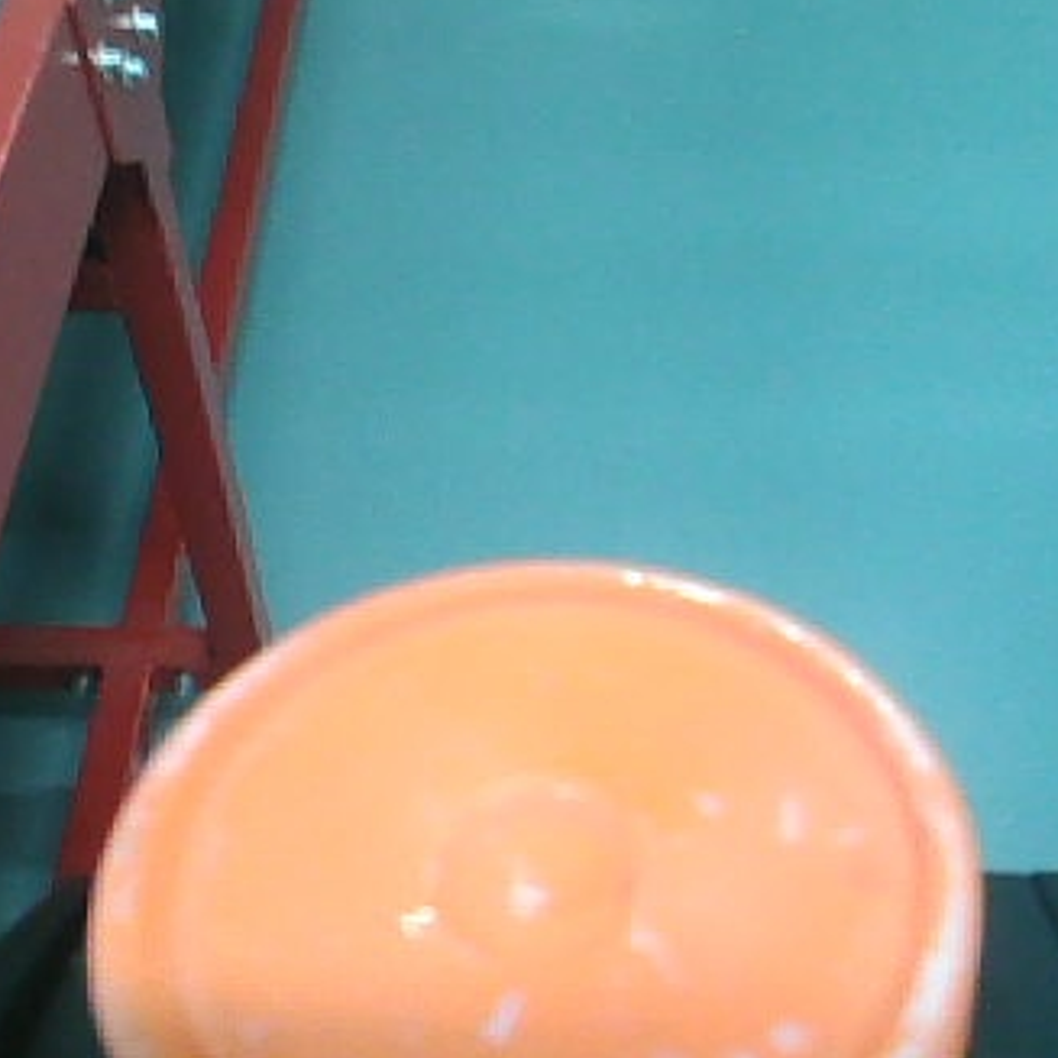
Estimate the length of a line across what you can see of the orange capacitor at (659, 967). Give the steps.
True size ≈ 5.2 cm
Endpoints: (88, 967), (978, 967)
Size in pixels = 978 − 88 = 890 px
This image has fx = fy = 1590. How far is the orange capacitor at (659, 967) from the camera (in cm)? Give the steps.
Depth = focal length × true size ÷ size in pixels = 1590 × 5.2 ÷ 890 = 9.3 cm
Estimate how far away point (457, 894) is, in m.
0.095
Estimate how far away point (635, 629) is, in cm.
10.7
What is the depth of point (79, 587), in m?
1.517
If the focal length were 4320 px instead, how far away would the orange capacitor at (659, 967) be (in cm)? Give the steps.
Depth = focal length × true size ÷ size in pixels = 4320 × 5.2 ÷ 890 = 25.2 cm
